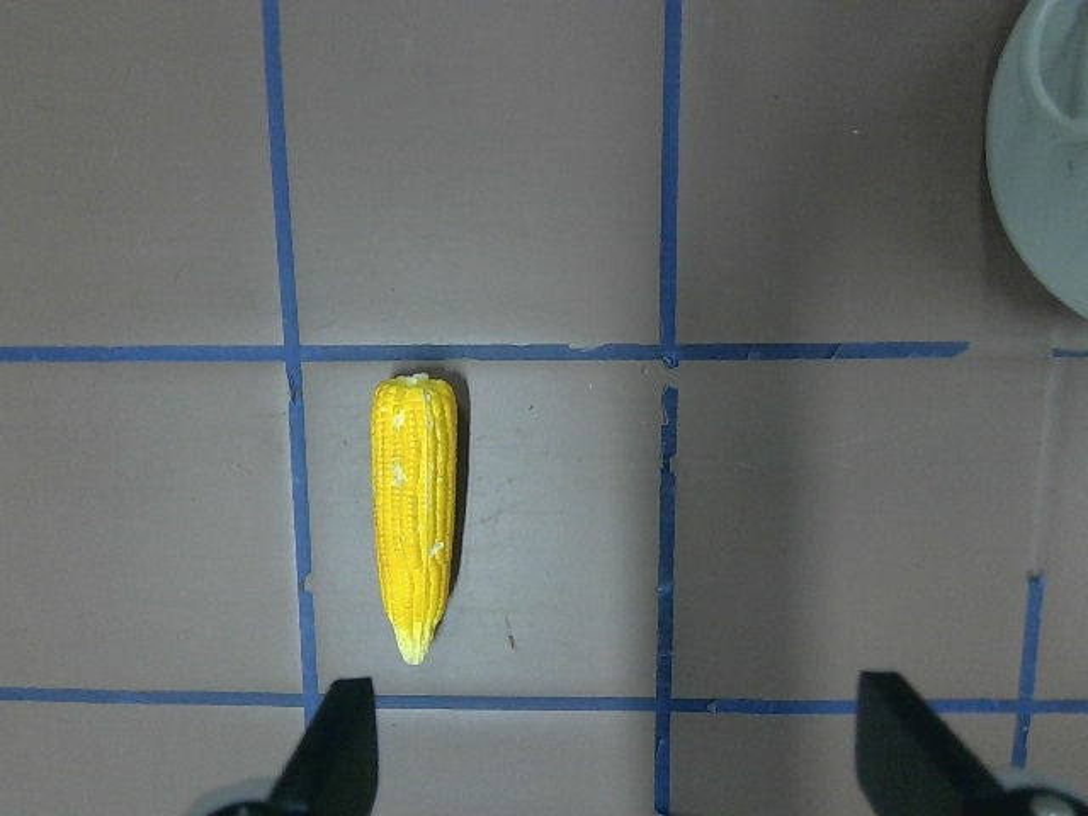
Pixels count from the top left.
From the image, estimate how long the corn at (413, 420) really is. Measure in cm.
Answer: Roughly 19 centimeters.
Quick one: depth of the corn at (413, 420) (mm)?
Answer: 467 millimeters, roughly.
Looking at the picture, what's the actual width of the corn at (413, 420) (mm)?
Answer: About 48 millimeters, judging by the image.
